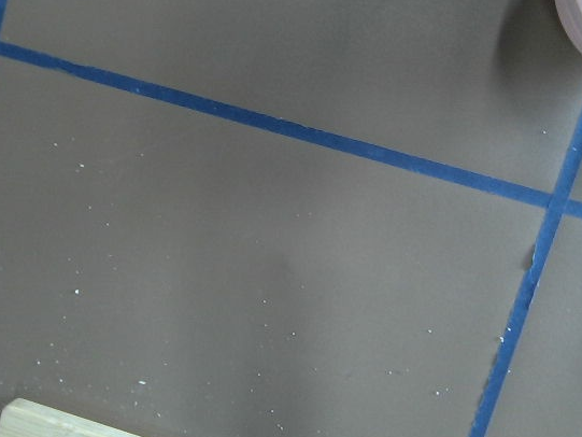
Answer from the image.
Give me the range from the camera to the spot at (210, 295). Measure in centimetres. 34.8 cm
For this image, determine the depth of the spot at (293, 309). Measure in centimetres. 34.4 cm
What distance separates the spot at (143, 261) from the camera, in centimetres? 35.0 cm
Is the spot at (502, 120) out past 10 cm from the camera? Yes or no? yes
